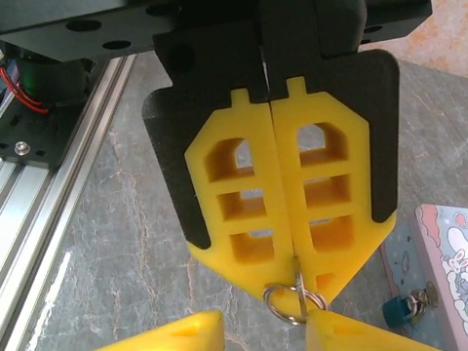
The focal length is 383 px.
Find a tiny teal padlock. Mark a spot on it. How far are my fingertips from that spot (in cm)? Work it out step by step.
Where the fingertips would meet: pixel (267, 329), depth ≈ 9.3 cm
Tiny teal padlock: pixel (399, 310), depth ≈ 35.3 cm
Ahead = object depth - fingertip depth = 35.3 - 9.3 = 26.0 cm
Right of the fingertips ≈ 12.4 cm
Down from the fingertips ≈ 8.1 cm
Total distance = √(ahead² + right² + down²) = √(26.0² + 12.4² + 8.1²) = 29.9 cm
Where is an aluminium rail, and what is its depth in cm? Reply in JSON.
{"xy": [17, 180], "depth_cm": 35.6}
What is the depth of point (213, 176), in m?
0.087
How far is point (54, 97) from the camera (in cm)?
39.1
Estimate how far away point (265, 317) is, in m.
0.341
